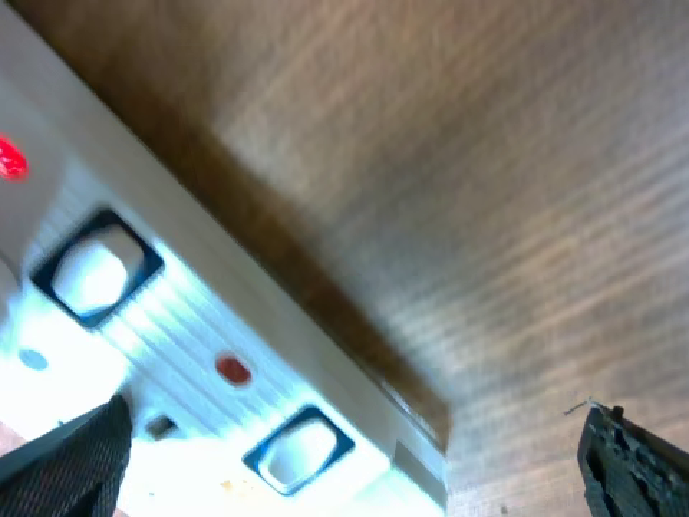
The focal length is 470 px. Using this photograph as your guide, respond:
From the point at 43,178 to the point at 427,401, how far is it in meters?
0.09

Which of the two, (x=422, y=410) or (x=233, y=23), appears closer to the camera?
(x=233, y=23)

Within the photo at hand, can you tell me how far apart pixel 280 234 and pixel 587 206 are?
61 mm

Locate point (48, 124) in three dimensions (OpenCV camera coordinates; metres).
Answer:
(-0.049, -0.022, 0.078)

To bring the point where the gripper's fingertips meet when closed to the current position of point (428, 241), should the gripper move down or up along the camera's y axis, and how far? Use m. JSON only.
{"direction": "up", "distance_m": 0.038}

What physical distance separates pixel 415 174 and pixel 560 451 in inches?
3.12

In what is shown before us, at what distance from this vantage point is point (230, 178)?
9.6 cm

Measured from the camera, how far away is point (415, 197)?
0.09 metres

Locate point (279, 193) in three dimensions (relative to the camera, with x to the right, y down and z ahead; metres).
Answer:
(-0.013, -0.013, 0.095)

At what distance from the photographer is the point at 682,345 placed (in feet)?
0.31

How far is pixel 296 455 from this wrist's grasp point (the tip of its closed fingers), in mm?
15

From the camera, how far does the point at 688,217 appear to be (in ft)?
0.27

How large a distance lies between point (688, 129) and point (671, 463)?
0.05 m

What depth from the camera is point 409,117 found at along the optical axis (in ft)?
0.27

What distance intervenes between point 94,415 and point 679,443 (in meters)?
0.13

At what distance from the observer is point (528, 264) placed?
9.2 centimetres

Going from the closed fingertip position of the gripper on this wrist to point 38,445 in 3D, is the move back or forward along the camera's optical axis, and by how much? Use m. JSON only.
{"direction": "back", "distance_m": 0.022}

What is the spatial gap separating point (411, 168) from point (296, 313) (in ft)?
0.13

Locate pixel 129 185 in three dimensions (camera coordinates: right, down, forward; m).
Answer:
(-0.038, -0.013, 0.084)

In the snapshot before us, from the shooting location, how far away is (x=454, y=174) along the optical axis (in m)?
0.09

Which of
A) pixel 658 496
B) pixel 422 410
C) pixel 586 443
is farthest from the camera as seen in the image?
pixel 422 410

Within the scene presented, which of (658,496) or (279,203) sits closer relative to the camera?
(658,496)

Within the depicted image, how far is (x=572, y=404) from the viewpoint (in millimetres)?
106

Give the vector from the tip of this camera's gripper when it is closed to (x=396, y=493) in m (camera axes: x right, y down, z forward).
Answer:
(0.010, 0.019, 0.011)

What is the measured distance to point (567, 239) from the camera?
0.09 metres

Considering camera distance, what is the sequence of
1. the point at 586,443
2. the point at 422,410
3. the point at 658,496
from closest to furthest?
the point at 658,496, the point at 586,443, the point at 422,410

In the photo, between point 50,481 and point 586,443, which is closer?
point 50,481
